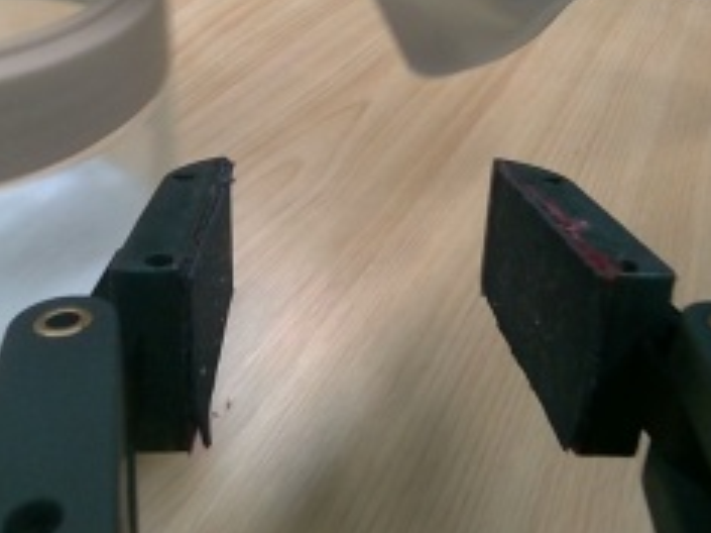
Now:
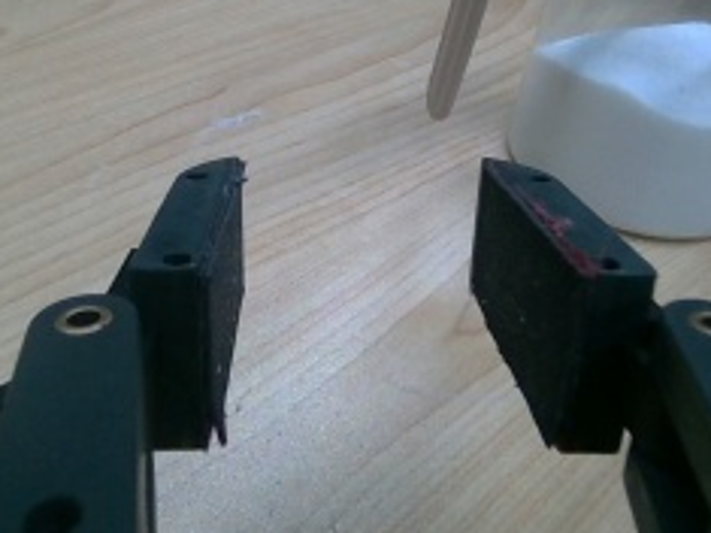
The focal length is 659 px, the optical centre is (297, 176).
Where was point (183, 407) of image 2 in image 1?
on the gripper
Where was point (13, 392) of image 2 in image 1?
on the gripper
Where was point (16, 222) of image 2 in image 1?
out of view
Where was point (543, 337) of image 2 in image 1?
on the gripper
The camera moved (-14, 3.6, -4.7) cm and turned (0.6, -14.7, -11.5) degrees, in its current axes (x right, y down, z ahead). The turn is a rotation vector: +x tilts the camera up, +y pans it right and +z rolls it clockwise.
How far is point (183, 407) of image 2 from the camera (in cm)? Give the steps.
Match in image 1: it moves with the camera, so can't triangulate
Depth by eye ≈ 7.8 cm
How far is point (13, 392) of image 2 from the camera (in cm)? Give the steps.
Match in image 1: it moves with the camera, so can't triangulate
Depth by eye ≈ 6.0 cm
